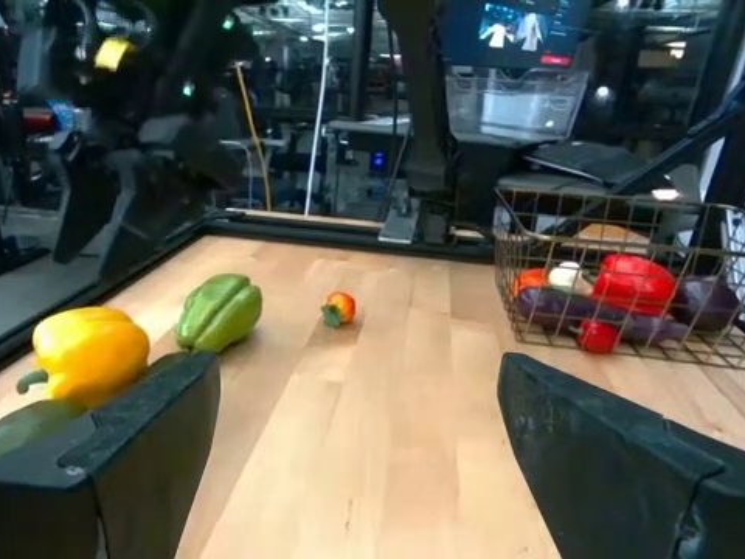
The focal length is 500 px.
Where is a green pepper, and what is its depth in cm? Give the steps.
Position in the image: (224, 305)
Edges: (185, 348), (249, 284)
Size in pixels = √((249 − 185)² + (348 − 284)²) = 91 px
Physical size ≈ 8.7 cm
Distance from the camera = focal length × physical size ÷ size in pixels = 500 × 8.7 ÷ 91 = 47.8 cm
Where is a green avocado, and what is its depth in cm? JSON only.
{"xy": [44, 416], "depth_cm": 31.3}
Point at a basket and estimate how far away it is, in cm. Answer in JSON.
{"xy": [730, 323], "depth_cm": 54.6}
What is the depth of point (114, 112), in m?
0.33
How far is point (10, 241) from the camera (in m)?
3.11
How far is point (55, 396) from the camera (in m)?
0.35
